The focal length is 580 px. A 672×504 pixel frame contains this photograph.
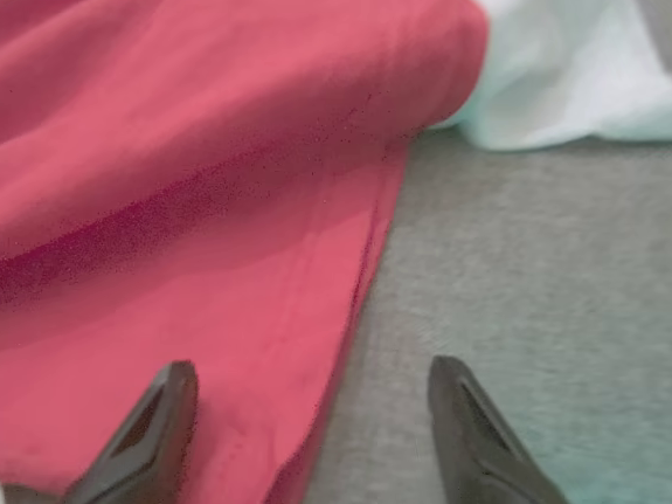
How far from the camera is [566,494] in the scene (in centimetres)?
9.0

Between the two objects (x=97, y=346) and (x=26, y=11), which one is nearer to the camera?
(x=97, y=346)

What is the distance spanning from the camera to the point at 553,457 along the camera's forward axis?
0.311 ft

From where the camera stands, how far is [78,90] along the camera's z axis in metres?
0.155

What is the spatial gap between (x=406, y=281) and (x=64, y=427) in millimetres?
75

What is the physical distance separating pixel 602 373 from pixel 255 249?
76mm

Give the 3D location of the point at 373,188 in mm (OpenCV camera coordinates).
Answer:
(9, -15, 144)

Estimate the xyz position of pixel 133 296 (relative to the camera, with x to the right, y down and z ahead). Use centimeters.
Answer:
(-4.5, 1.0, 12.7)

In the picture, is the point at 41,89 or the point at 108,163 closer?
the point at 108,163

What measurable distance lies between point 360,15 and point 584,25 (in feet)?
0.248

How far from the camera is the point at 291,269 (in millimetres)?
128

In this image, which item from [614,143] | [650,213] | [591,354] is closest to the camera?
[591,354]

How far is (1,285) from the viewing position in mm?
130

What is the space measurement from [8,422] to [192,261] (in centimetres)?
5.1

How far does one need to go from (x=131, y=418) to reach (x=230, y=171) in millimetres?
74

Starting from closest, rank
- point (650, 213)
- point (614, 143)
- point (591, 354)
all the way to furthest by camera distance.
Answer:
point (591, 354) → point (650, 213) → point (614, 143)

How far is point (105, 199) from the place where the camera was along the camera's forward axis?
0.414 feet

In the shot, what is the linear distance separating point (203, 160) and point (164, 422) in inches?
2.56

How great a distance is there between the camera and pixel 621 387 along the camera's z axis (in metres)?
0.103

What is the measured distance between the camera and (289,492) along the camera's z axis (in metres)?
0.092

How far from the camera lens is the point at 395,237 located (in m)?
0.136

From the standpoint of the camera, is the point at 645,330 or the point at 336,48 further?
the point at 336,48

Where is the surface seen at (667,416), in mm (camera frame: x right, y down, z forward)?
(57, 28, 98)
